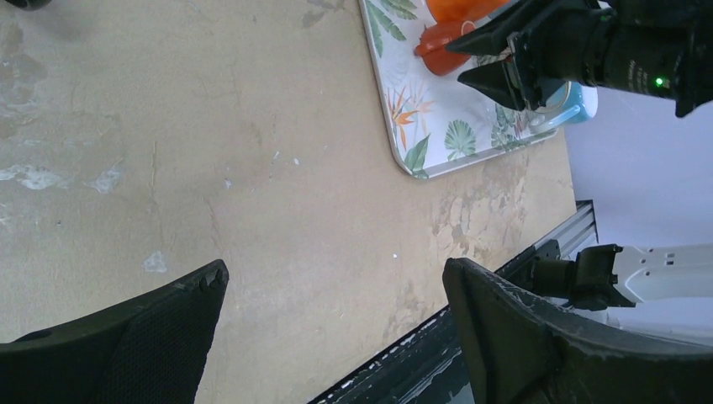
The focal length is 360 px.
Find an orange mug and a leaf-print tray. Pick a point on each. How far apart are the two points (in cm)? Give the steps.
Orange mug: pixel (441, 61), depth ~ 45.8 cm
Leaf-print tray: pixel (451, 130), depth ~ 50.0 cm
Difference in the image plane ~ 8.2 cm
Depth difference = 50.0 - 45.8 = 4.2 cm
Straight-line distance = sqrt(difference in the image plane**2 + depth difference**2) = sqrt(8.2**2 + 4.2**2) = 9.2 cm
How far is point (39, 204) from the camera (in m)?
0.236
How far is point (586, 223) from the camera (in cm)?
77.4
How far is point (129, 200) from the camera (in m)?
0.268
